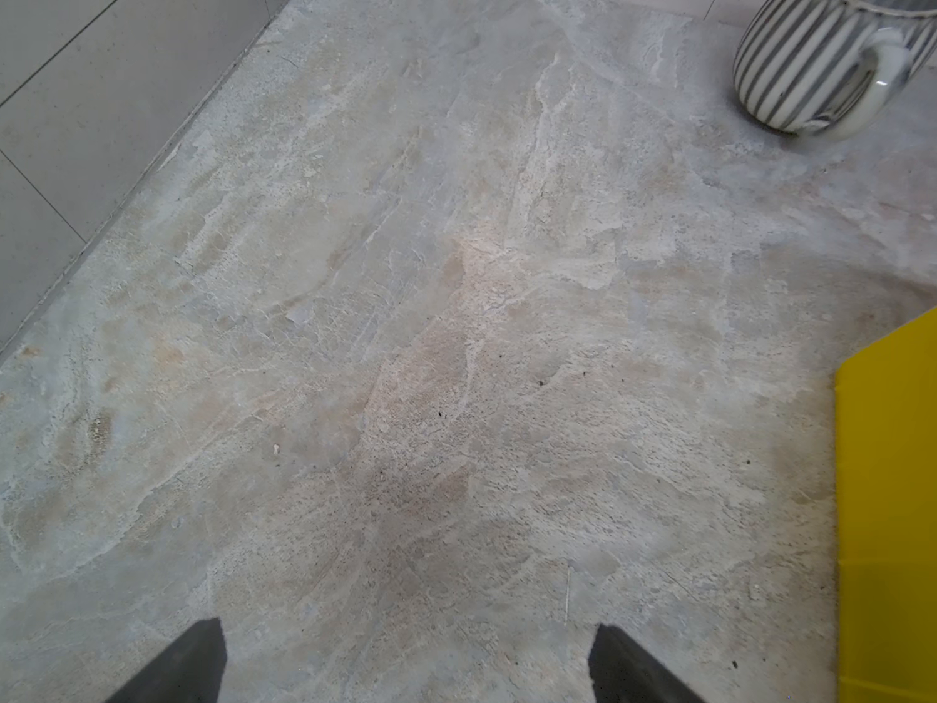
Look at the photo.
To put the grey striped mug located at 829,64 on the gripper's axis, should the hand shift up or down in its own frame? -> up
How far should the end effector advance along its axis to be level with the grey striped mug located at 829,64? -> 24.3 centimeters
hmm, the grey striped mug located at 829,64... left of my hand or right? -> right
